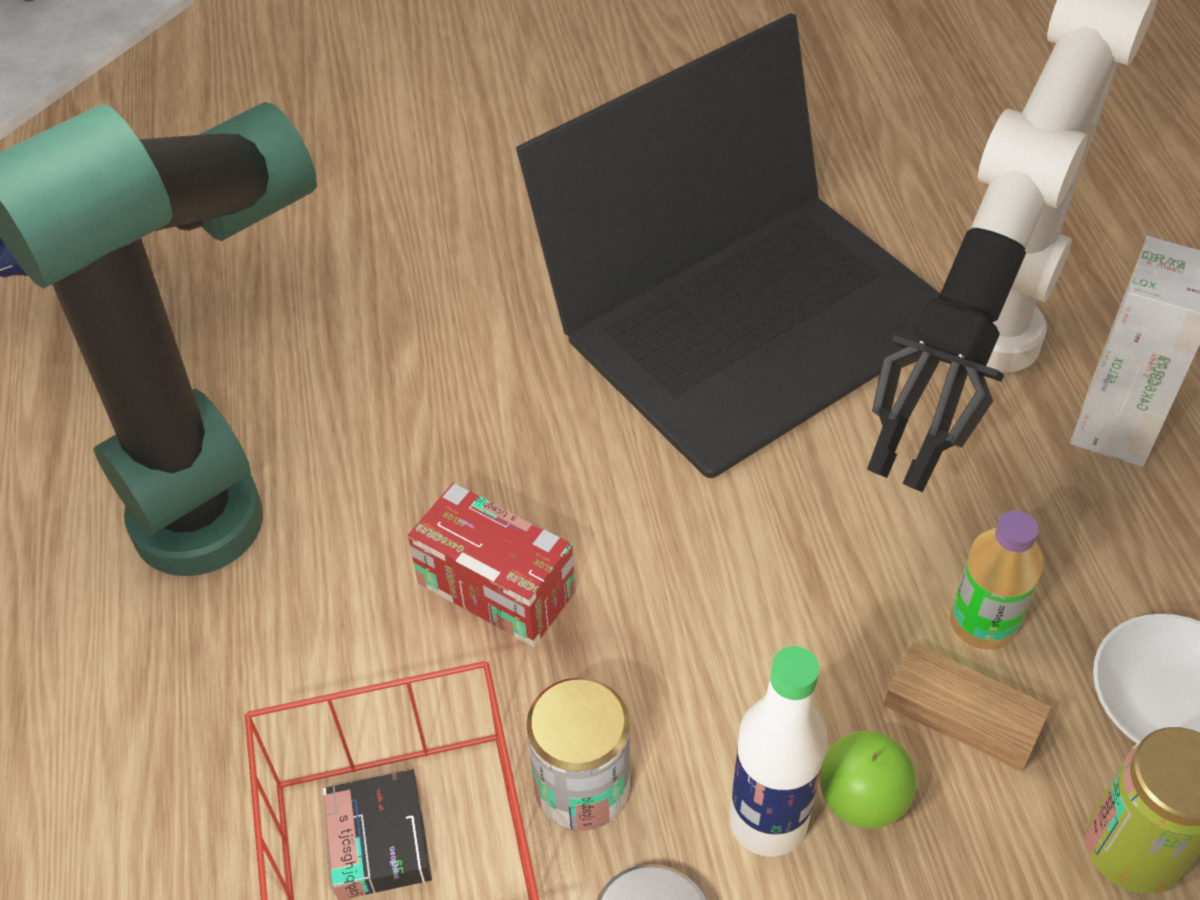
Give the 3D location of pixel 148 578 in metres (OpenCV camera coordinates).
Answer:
(-0.391, 0.111, 1.224)

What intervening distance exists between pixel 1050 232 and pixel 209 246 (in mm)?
841

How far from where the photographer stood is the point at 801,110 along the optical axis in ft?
4.70

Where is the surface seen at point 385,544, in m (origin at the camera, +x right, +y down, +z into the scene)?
(-0.188, 0.083, 1.242)

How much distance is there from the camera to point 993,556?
1.09 m

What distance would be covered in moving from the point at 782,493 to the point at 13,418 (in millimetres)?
727

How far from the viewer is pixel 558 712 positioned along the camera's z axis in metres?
1.01

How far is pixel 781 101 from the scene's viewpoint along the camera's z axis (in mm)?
1412

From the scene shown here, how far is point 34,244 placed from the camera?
88.9 cm

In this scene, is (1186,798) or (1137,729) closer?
(1186,798)

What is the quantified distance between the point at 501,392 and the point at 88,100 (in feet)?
2.22

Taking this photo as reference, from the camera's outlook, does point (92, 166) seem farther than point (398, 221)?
No

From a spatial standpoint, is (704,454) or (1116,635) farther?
(704,454)

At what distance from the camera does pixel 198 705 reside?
114.7 centimetres

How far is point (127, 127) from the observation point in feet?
3.00

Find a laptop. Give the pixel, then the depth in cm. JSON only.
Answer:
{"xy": [714, 253], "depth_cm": 144.4}

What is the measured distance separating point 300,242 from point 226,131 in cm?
28.5

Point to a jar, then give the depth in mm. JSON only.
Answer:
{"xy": [1150, 814], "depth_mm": 954}

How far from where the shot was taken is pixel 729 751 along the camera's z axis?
111.2cm
